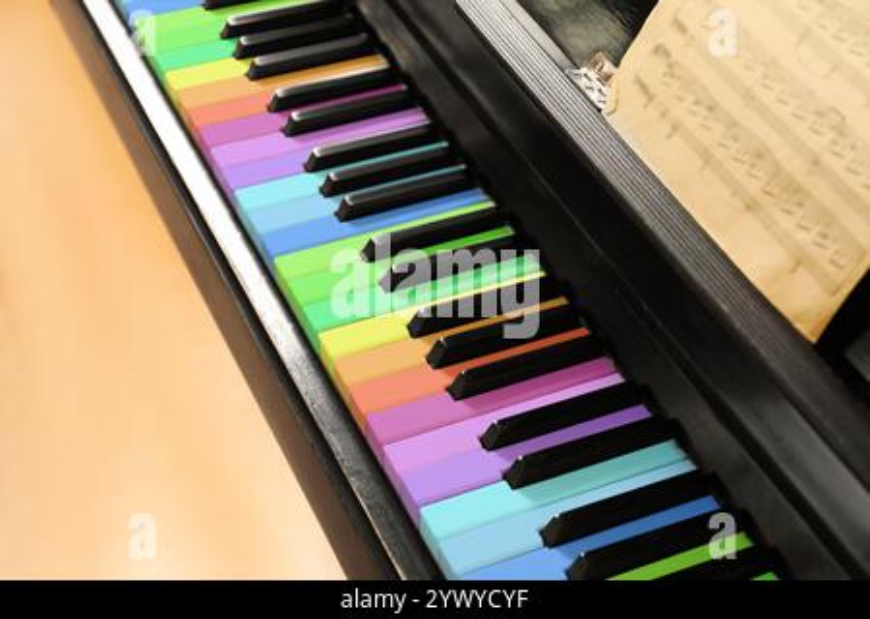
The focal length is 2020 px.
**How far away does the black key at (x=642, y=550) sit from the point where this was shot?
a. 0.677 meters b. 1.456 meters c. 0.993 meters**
c. 0.993 meters

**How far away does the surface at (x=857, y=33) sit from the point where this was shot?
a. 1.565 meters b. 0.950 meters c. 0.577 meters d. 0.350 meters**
b. 0.950 meters

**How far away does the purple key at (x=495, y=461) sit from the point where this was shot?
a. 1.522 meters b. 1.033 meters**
b. 1.033 meters

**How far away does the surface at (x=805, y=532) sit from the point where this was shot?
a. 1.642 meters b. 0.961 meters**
b. 0.961 meters

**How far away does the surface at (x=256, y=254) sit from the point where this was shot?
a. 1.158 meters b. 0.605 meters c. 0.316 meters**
a. 1.158 meters

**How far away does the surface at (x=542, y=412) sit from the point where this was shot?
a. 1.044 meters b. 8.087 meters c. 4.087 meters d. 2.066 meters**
a. 1.044 meters

